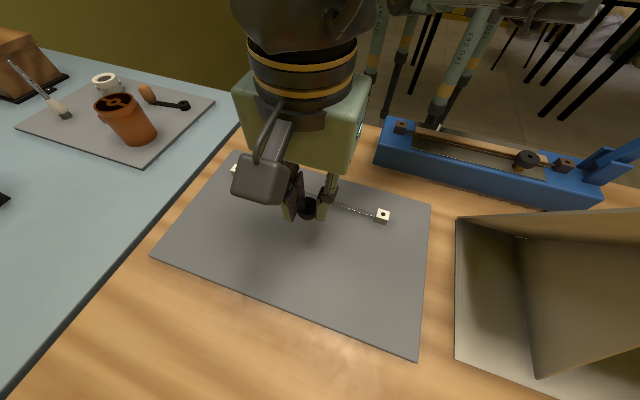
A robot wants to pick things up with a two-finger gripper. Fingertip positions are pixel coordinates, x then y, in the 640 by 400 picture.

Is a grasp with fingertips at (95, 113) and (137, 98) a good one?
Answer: No

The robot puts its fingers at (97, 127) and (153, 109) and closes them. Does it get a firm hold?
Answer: Yes

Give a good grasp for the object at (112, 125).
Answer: [[100, 128], [149, 108]]

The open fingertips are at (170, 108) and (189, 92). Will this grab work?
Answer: No

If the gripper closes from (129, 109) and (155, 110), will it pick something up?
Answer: No

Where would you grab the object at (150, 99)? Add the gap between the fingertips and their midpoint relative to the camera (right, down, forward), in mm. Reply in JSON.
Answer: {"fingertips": [[142, 109], [164, 93]], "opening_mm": 64, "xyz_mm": [-354, -211, 480]}

